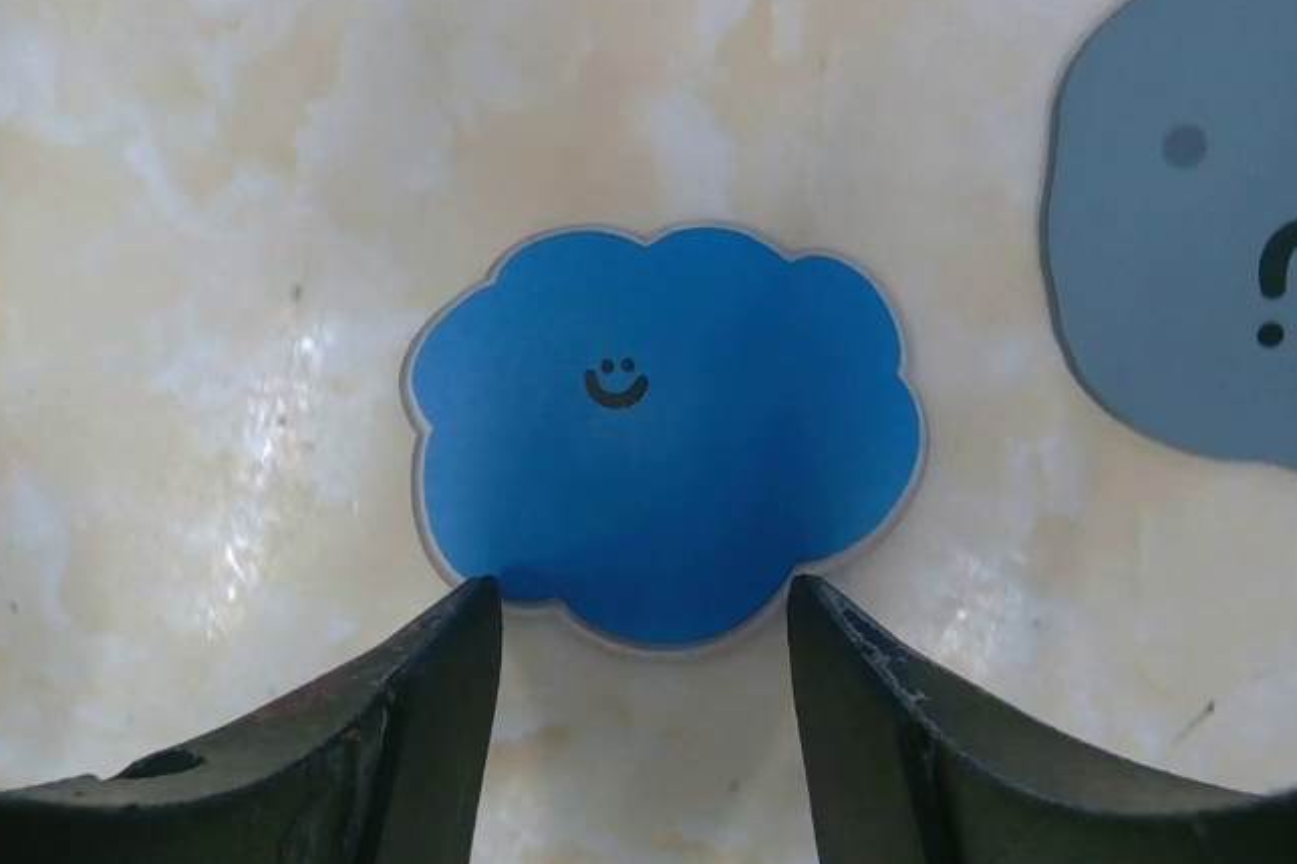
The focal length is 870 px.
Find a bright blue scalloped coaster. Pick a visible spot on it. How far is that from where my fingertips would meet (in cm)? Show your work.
Where the fingertips would meet: pixel (644, 595), depth ≈ 14.9 cm
Bright blue scalloped coaster: pixel (663, 432), depth ≈ 14.9 cm
Forward = object depth − fingertip depth = 14.9 − 14.9 = 0.0 cm
Right of the fingertips ≈ 0.3 cm
Down from the fingertips ≈ -2.8 cm
Straight-line distance = √(forward² + right² + down²) = √(0.0² + 0.3² + (-2.8)²) = 2.8 cm
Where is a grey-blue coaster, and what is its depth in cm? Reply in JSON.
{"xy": [1293, 228], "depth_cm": 14.0}
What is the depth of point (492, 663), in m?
0.14
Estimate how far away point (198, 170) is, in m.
0.15
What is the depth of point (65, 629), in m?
0.16
